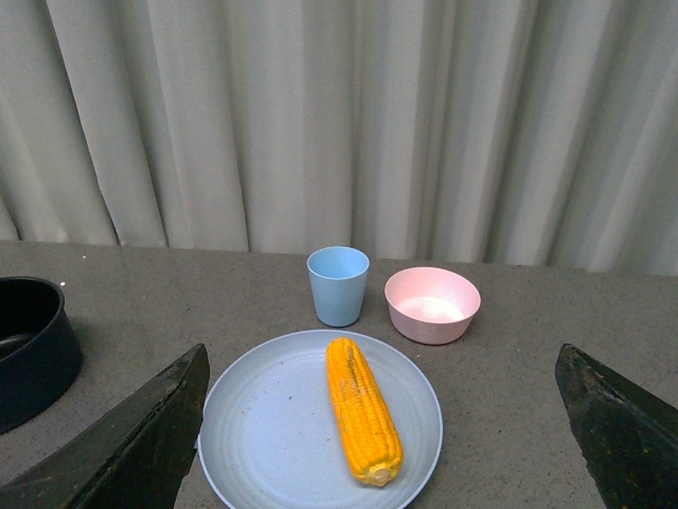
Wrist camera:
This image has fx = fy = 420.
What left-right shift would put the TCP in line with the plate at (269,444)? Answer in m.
Best guess: 0.074 m to the left.
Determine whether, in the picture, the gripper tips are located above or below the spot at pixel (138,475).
In the picture, the gripper tips are above the spot at pixel (138,475).
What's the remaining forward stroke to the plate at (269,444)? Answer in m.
About 0.179 m along the axis.
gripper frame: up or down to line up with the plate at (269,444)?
Shift down.
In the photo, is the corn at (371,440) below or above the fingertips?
In the photo, the corn at (371,440) is below the fingertips.
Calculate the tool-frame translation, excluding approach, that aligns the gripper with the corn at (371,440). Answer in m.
Go 0.018 m to the right and 0.231 m down.
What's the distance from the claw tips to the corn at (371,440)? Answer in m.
My estimate: 0.274 m.
